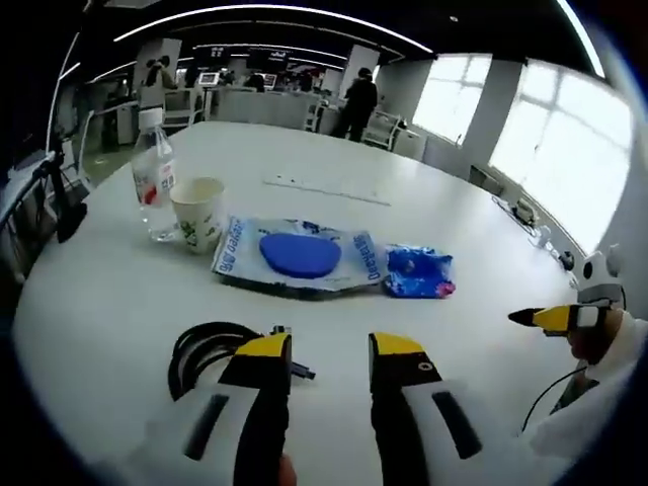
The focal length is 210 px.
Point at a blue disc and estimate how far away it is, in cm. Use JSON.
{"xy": [296, 255], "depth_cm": 26.7}
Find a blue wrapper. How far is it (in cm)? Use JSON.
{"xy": [419, 272], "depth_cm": 30.5}
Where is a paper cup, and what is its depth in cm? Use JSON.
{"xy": [200, 194], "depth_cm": 23.3}
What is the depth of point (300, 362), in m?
0.18
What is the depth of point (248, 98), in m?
0.85
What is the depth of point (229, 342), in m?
0.16
